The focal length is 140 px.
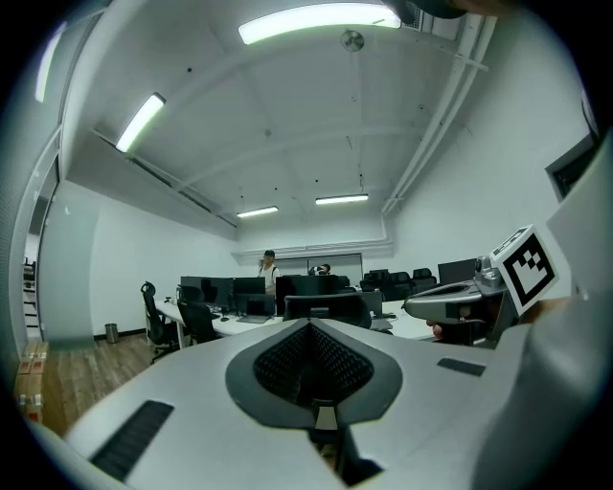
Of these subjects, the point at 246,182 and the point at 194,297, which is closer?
the point at 194,297

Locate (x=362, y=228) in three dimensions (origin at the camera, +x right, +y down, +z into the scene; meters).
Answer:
(2.027, -0.685, 5.224)

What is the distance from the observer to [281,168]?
11.671 ft

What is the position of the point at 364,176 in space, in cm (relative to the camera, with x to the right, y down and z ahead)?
(165.5, -207.3, 389.3)

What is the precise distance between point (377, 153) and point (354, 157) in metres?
0.58

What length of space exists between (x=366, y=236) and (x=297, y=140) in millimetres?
3970

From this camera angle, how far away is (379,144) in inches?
106.06

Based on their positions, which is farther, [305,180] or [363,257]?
[363,257]

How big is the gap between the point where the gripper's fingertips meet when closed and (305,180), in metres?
4.47

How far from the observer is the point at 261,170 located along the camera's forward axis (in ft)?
11.64

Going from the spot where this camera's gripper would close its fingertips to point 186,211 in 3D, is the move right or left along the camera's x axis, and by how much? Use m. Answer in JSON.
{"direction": "left", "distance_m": 4.062}

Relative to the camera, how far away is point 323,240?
5.53 meters

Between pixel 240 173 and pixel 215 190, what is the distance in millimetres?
1360

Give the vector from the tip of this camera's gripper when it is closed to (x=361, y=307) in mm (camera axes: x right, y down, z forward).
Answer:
(221, 211, 468)

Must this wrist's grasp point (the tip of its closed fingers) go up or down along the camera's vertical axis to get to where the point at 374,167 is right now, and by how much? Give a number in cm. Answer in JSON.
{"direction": "up", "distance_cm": 222.7}

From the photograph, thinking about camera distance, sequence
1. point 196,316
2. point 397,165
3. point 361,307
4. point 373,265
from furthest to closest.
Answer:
point 373,265
point 397,165
point 196,316
point 361,307

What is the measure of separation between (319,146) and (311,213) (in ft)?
9.82

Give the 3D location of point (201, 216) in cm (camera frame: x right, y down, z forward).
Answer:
(-393.2, -110.0, 459.8)

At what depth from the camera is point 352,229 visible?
17.402ft

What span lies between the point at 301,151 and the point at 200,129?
226.1cm

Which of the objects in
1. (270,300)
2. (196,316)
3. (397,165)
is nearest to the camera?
(196,316)

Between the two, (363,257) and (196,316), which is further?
(363,257)

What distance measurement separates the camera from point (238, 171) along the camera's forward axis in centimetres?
346.0

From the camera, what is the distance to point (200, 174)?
10.332 feet

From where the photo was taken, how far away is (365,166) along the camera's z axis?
3459mm

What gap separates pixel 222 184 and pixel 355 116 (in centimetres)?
396.5

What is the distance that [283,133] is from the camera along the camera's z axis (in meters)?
2.52
